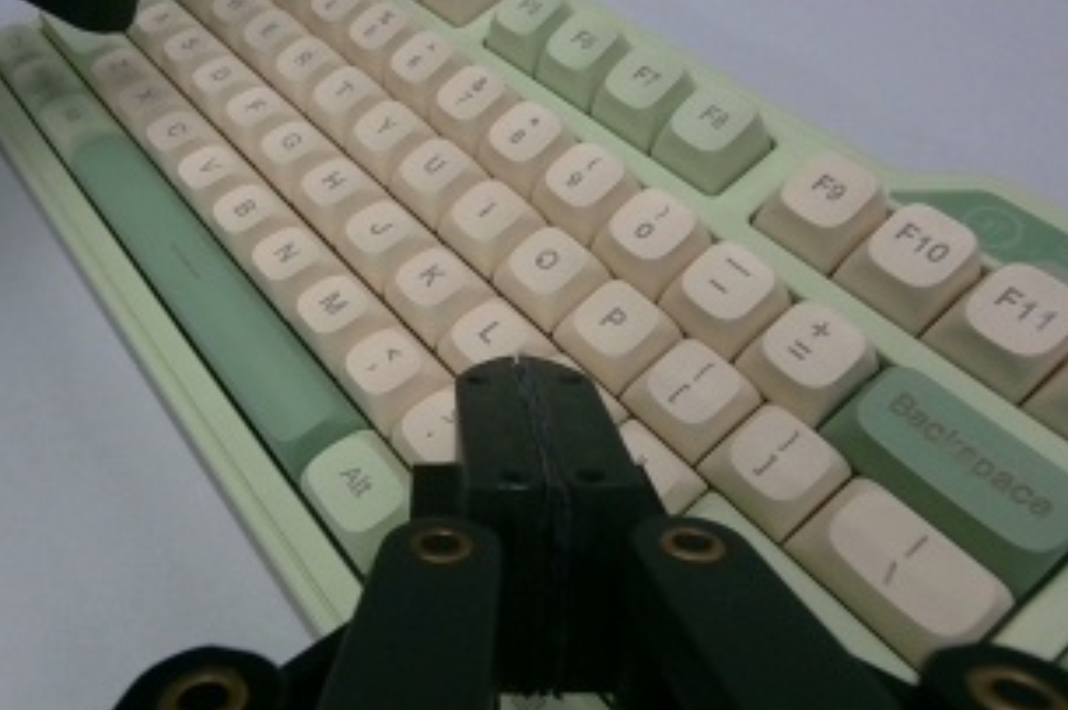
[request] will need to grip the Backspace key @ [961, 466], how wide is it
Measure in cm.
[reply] I'd put it at 1.8cm.
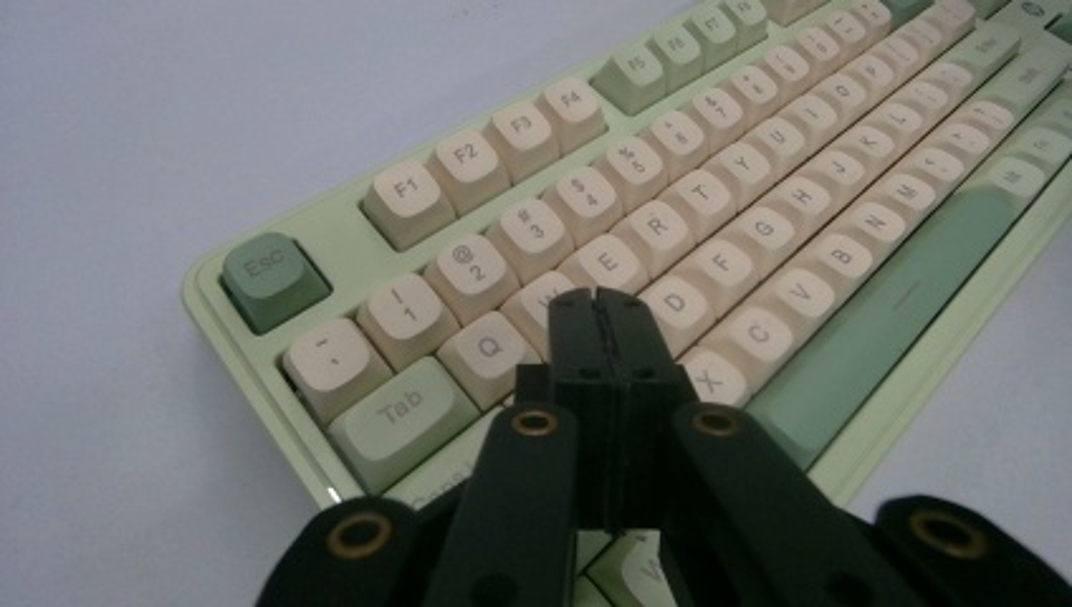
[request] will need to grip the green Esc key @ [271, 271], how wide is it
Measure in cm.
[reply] I'd put it at 1.8cm.
